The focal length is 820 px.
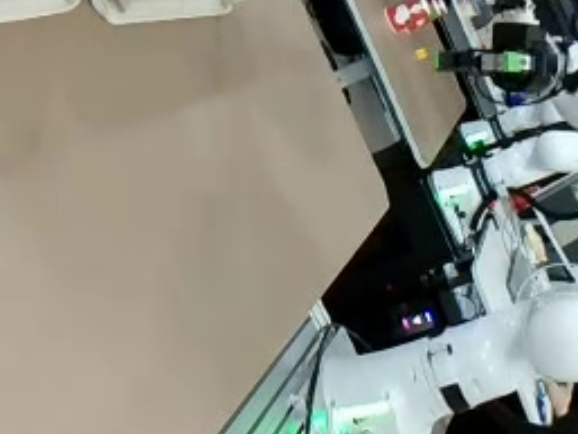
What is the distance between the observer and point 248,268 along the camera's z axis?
2.353 feet

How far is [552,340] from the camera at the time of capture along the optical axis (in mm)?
938

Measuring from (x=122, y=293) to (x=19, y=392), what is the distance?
0.428ft

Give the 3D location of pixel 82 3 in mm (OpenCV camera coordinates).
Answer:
(-167, -170, 625)

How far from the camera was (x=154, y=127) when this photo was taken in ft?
2.164

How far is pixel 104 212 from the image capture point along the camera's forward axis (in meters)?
0.555

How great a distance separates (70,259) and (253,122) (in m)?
0.376

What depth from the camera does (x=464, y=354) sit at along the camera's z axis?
40.08 inches

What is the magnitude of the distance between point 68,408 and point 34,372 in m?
0.031

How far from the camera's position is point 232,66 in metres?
0.845

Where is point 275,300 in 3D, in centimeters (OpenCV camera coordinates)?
(-1.3, 7.5, 73.6)

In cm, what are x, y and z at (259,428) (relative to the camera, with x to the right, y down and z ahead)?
(-3.6, 24.1, 91.3)

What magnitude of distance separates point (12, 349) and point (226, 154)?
0.368 metres

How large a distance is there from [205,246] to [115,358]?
17.4cm

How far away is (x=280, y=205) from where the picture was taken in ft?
2.716

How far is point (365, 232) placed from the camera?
102.2 centimetres

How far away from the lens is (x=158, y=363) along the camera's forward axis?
1.786 feet
